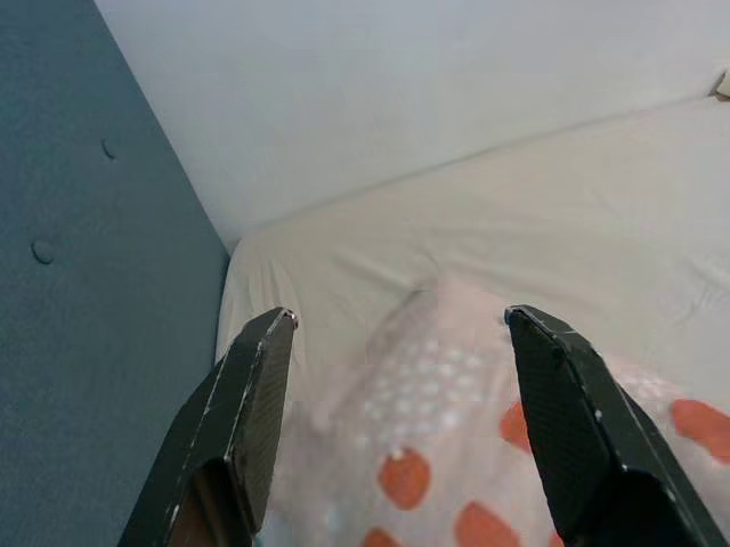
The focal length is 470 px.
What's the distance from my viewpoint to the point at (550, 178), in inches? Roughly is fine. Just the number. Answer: 35
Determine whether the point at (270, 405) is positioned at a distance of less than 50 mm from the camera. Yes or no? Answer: No
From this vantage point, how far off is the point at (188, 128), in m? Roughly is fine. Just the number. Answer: 0.84
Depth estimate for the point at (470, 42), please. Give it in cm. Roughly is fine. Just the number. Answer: 84
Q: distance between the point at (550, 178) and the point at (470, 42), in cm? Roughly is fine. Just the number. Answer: 29
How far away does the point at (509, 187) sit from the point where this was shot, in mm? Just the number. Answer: 893
